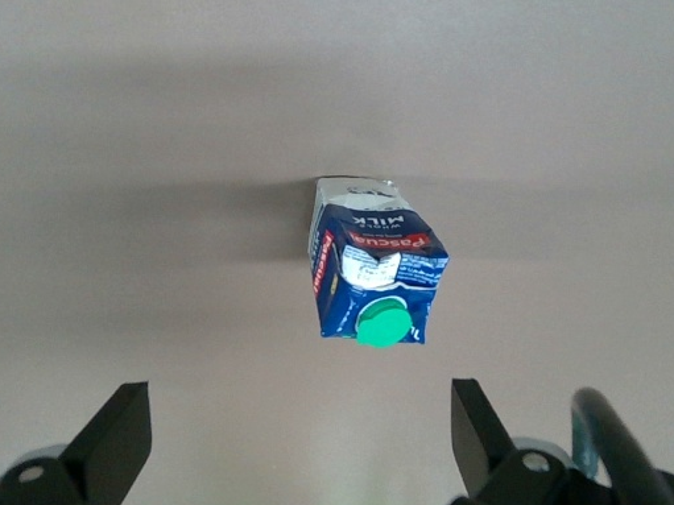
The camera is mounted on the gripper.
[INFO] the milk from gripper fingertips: 0.135 metres.
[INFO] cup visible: No.
